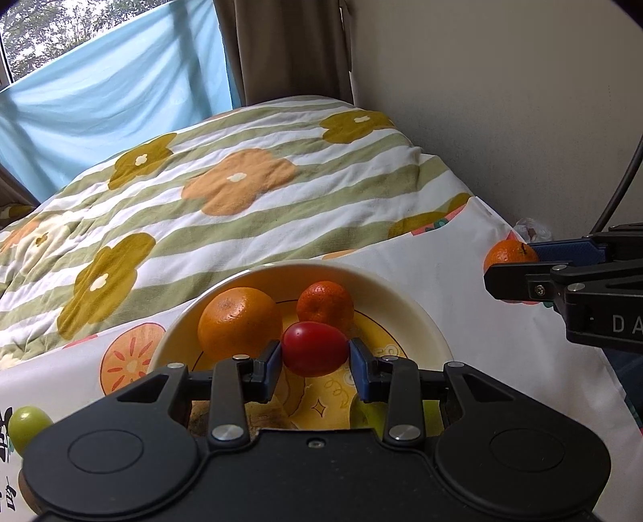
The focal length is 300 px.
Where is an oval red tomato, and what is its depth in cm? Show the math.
Position in the image: (313, 348)
Edge pixels: (315, 322), (315, 376)
Span in pixels = 376 - 322 = 54 px
Actual span ≈ 2.7 cm
Distance from the camera = focal length · actual span / span in pixels = 300 · 2.7 / 54 = 15.0 cm
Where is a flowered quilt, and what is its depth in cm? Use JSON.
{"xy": [300, 176], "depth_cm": 68.6}
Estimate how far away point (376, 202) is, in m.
0.583
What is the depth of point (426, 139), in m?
0.903
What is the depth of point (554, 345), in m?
0.174
